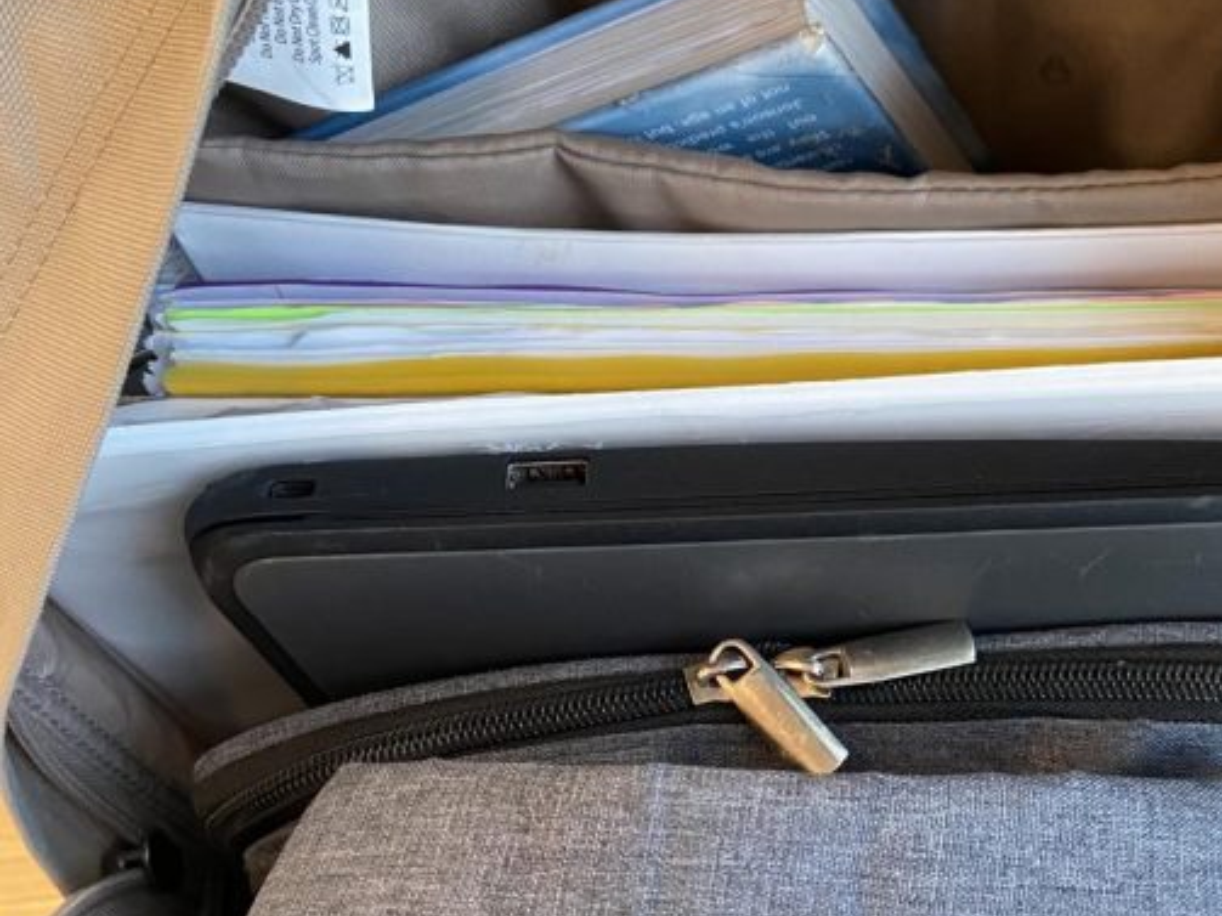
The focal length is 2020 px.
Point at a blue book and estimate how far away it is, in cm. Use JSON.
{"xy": [710, 74], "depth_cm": 45.6}
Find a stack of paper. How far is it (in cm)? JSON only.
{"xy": [725, 331], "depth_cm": 43.3}
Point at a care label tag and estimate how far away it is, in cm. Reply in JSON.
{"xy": [314, 23], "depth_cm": 43.5}
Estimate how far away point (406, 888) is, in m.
0.396
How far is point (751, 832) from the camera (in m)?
0.398
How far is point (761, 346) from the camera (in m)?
0.434
